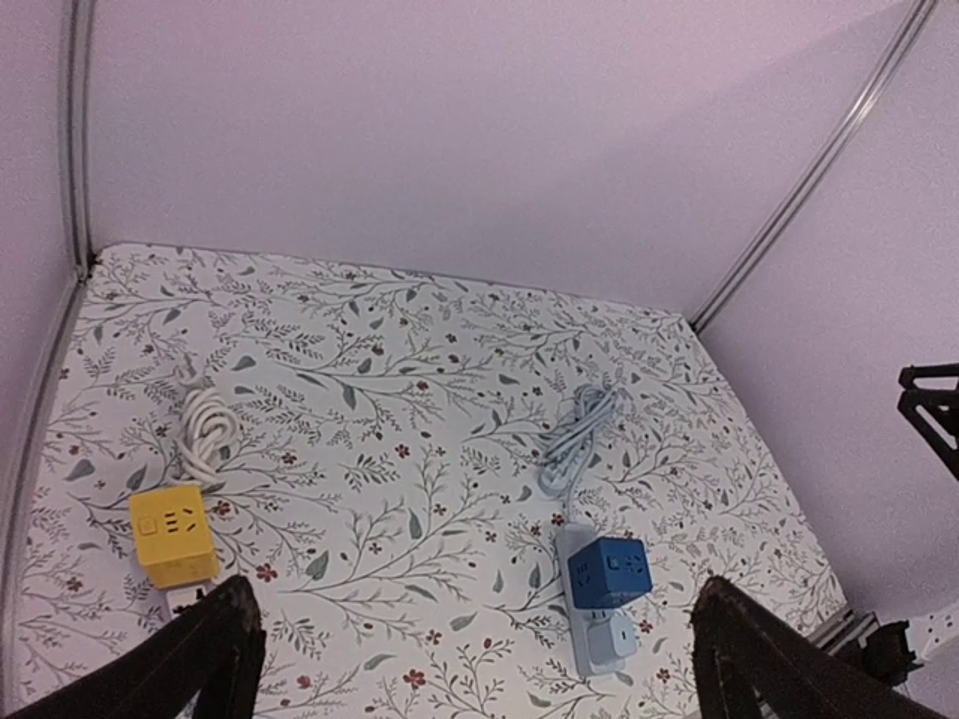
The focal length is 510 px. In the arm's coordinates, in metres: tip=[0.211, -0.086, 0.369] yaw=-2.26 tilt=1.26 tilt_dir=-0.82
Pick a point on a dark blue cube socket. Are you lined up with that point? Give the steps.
Dark blue cube socket: at (610, 577)
Where the gripper would land if lowered straight down: (298, 713)
Error right in the image ≈ 0.258 m
Error up in the image ≈ 0.139 m
Image right, in the arm's axes = (cos(yaw), sin(yaw)) = (cos(-2.26), sin(-2.26)) = (-0.636, -0.772)
Image up, in the arm's axes = (-sin(yaw), cos(yaw)) = (0.772, -0.636)
Move = error right × image right + error up × image up = 0.258 × (-0.636, -0.772) + 0.139 × (0.772, -0.636) = (-0.057, -0.288) m
New position = tip + move = (0.211, -0.086) + (-0.057, -0.288) = (0.154, -0.374) m
Distance to move = √((-0.057)² + (-0.288)²) = 0.294 m
Lined up (within 0.02 m)? 0.294 ≥ 0.02, so no
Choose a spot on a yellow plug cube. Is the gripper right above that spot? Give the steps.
Yellow plug cube: at (171, 531)
Where the gripper would land if lowered straight down: (298, 713)
Error right in the image ≈ -0.122 m
Error up in the image ≈ 0.103 m
Image right, in the arm's axes = (cos(yaw), sin(yaw)) = (cos(-2.26), sin(-2.26)) = (-0.636, -0.772)
Image up, in the arm's axes = (-sin(yaw), cos(yaw)) = (0.772, -0.636)
Move = error right × image right + error up × image up = -0.122 × (-0.636, -0.772) + 0.103 × (0.772, -0.636) = (0.157, 0.029) m
New position = tip + move = (0.211, -0.086) + (0.157, 0.029) = (0.368, -0.057) m
Distance to move = √(0.157² + 0.029²) = 0.160 m
Lined up (within 0.02 m)? 0.160 ≥ 0.02, so no
